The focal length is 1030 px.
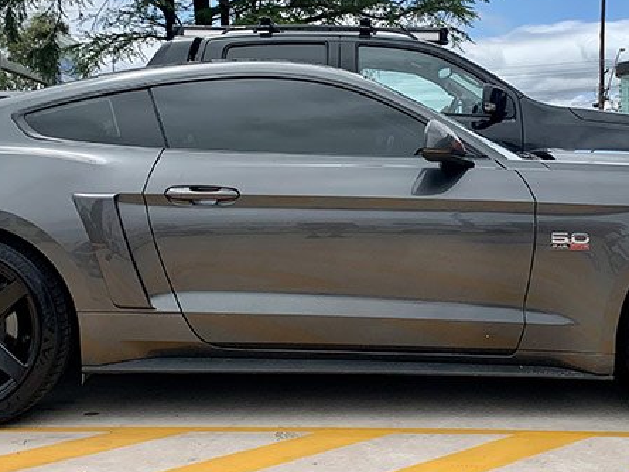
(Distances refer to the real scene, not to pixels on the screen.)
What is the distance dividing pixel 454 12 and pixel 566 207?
28.4 meters

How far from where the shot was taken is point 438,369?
4.03 m

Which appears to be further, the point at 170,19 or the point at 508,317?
the point at 170,19

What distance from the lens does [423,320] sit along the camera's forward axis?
4.00 m

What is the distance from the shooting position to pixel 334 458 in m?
3.68

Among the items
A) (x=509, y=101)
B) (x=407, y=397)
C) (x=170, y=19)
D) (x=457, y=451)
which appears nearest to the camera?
(x=457, y=451)

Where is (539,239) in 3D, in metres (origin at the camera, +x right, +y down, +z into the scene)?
(0.87, 0.01, 4.00)

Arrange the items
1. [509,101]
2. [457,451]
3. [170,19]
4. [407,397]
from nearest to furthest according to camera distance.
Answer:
[457,451], [407,397], [509,101], [170,19]

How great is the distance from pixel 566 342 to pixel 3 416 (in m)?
2.23

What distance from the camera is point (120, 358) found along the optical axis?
4.06 meters

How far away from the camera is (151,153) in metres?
4.15

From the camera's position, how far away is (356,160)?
4137 millimetres

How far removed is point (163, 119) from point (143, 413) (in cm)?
125

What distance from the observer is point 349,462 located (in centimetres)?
363

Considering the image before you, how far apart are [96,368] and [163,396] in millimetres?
671

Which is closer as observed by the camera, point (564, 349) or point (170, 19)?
point (564, 349)

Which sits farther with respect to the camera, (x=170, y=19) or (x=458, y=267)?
(x=170, y=19)

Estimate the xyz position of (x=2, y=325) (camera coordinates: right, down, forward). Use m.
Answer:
(-1.23, 0.35, 4.05)

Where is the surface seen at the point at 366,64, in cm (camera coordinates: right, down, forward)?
(35, -114, 688)

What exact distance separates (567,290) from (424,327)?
0.57m

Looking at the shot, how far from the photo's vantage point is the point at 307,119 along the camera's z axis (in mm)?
4246

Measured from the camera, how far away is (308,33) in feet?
22.9

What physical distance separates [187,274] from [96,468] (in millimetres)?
833
